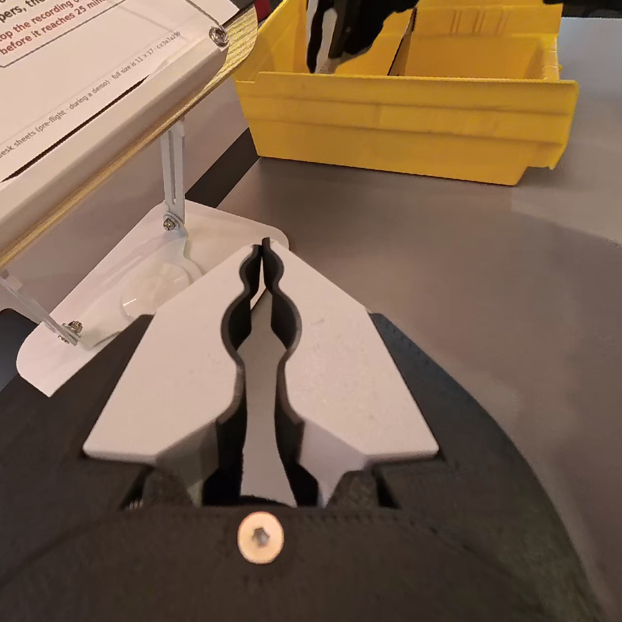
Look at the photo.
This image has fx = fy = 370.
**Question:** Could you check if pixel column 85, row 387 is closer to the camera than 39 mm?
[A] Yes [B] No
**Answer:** B

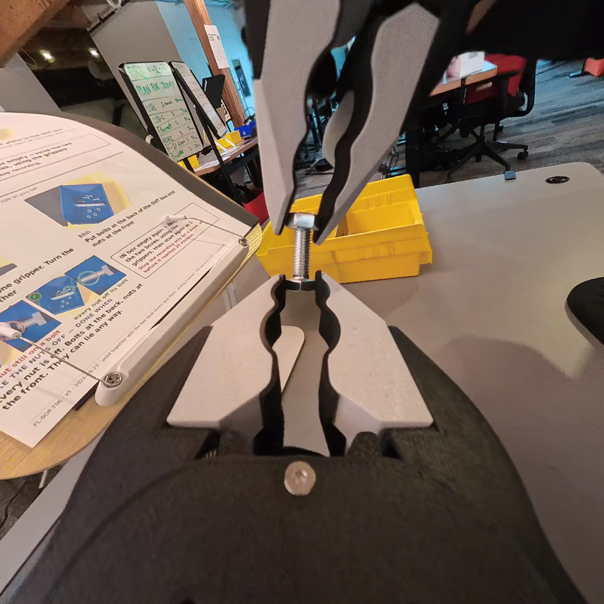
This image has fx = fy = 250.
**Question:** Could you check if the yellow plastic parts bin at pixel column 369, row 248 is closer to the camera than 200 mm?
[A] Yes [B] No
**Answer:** B

